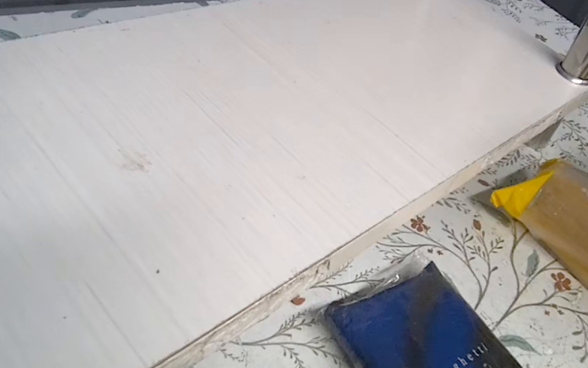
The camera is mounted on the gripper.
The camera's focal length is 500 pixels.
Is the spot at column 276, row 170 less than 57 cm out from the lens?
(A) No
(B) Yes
(B)
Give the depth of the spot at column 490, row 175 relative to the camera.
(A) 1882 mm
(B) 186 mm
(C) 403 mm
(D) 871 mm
(C)
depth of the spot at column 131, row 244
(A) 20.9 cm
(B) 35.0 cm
(A)
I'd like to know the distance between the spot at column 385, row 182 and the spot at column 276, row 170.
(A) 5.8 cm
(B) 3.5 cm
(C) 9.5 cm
(A)
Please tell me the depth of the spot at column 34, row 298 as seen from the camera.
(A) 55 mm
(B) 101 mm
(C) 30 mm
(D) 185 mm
(D)
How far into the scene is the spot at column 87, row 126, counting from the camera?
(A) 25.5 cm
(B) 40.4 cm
(A)
